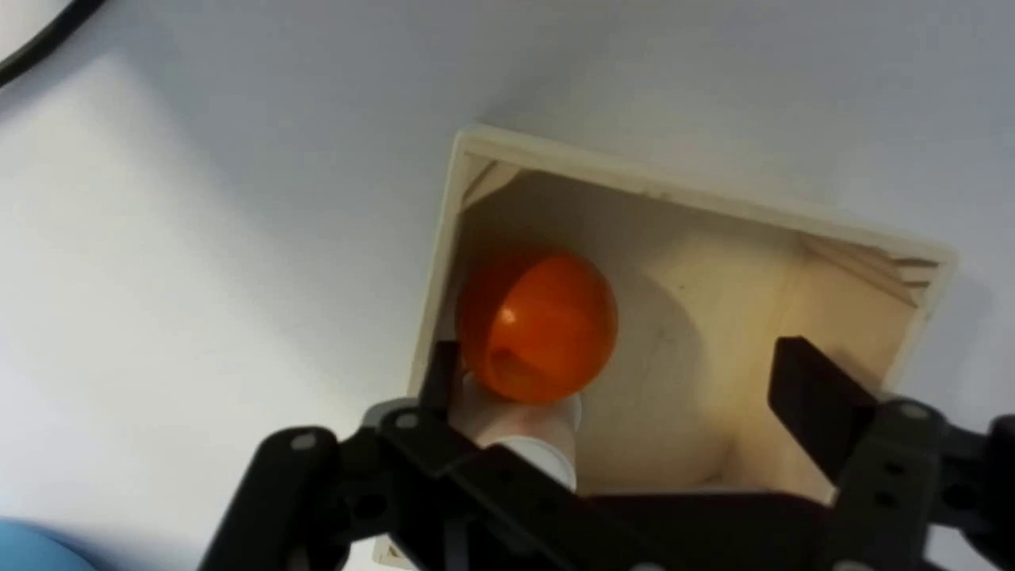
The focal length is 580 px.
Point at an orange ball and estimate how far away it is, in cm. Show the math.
Location: (547, 328)
Endpoints: (457, 325), (617, 325)
Size in pixels = 617 - 457 = 160 px
Physical size ~ 4.8 cm
Distance = focal length * physical size / size in pixels = 580 * 4.8 / 160 = 17.4 cm
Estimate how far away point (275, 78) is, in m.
0.19
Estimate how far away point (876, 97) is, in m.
0.19
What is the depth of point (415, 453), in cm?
10.5
